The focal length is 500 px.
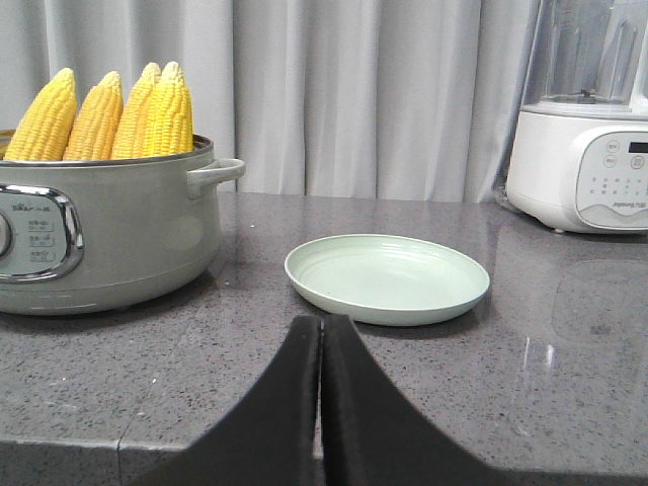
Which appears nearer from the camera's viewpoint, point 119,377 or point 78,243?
point 119,377

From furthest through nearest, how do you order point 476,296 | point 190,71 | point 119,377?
point 190,71 > point 476,296 > point 119,377

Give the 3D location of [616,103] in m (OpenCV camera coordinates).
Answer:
(0.404, -0.171, 0.700)

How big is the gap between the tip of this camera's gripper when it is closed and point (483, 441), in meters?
0.231

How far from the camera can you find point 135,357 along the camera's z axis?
376 millimetres

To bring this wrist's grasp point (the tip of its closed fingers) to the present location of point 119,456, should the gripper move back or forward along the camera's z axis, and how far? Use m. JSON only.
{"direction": "forward", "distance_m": 0.170}

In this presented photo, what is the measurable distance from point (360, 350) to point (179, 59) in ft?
2.788

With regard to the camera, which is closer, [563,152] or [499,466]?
[499,466]

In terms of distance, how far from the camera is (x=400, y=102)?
864 mm

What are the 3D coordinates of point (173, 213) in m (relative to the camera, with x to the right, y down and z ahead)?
(-0.128, -0.012, 0.428)

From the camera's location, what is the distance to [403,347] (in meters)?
0.403

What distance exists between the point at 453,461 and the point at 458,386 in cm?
31.6

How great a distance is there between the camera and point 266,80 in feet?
2.828

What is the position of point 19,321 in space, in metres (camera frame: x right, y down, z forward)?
(-0.253, 0.079, 0.420)

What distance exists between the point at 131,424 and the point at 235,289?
0.203 m

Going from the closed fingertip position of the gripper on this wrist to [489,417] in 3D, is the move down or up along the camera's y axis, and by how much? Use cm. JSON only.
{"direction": "down", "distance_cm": 9.4}

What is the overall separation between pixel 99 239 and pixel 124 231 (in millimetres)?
19

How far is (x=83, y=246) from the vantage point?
38.5 cm

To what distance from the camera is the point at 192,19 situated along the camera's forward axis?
819mm

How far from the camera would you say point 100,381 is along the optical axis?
1.138 ft

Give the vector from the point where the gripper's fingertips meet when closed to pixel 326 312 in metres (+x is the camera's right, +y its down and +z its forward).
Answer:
(0.002, 0.047, 0.329)

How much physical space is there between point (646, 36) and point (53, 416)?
79.1cm

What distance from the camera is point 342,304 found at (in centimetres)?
41.4

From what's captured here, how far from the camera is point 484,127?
2.839 ft

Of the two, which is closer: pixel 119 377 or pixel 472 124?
pixel 119 377

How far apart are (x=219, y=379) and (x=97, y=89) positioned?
1.210 ft

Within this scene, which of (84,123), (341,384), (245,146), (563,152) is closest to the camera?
(341,384)
